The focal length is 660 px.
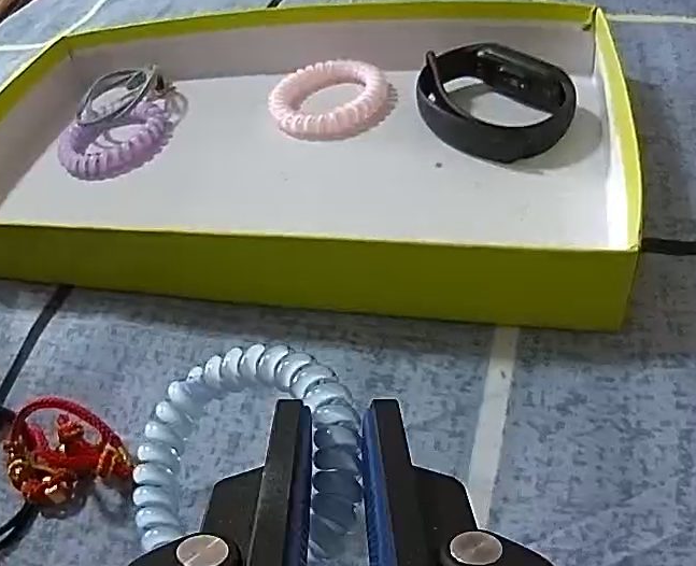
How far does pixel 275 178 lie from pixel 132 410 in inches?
4.13

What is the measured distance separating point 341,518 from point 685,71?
25.1cm

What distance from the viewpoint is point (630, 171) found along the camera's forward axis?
0.180 metres

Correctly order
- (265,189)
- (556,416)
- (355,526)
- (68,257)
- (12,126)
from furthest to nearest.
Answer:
(12,126), (265,189), (68,257), (556,416), (355,526)

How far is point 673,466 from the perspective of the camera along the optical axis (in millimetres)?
148

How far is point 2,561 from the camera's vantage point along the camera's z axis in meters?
0.155

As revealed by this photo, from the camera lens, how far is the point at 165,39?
0.310m

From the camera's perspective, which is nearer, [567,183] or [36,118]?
[567,183]

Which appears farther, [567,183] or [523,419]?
[567,183]

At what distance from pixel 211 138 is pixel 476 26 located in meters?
0.125

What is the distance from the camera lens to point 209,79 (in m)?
0.313

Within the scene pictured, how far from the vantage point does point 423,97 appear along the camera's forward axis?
9.60 inches

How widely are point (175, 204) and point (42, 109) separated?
0.128 m

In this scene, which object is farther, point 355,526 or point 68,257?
point 68,257

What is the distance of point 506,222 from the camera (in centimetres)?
21.3

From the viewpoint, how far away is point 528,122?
24.9cm

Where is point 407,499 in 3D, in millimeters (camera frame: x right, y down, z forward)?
(8, 30, 87)

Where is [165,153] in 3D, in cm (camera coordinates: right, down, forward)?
(-7.8, -5.5, 27.3)

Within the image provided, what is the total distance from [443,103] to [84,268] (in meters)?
0.142

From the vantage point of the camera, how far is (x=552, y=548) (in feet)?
0.462

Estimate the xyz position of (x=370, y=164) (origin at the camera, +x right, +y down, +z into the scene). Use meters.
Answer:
(0.008, -0.044, 0.244)

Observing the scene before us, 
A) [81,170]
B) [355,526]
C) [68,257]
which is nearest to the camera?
[355,526]

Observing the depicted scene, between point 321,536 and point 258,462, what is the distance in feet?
0.171
